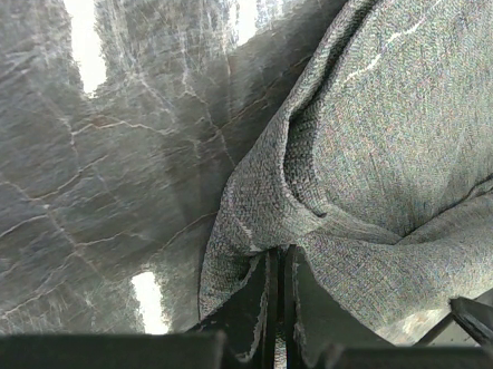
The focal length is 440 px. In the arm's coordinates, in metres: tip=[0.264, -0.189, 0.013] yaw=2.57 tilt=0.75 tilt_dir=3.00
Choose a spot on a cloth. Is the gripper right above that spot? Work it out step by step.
Cloth: at (428, 105)
Going straight down, the gripper lands at: (267, 244)
Offset right in the picture ≈ 0.086 m
Offset up in the picture ≈ 0.029 m
Picture right, in the arm's axes = (cos(yaw), sin(yaw)) = (cos(2.57), sin(2.57)) = (-0.841, 0.541)
Picture up, in the arm's axes = (-sin(yaw), cos(yaw)) = (-0.541, -0.841)
Move = offset right × picture right + offset up × picture up = 0.086 × (-0.841, 0.541) + 0.029 × (-0.541, -0.841) = (-0.088, 0.022) m
New position = tip + move = (0.264, -0.189) + (-0.088, 0.022) = (0.176, -0.167) m
Distance to move = √((-0.088)² + 0.022²) = 0.091 m
Lined up (within 0.02 m)? 0.091 ≥ 0.02, so no
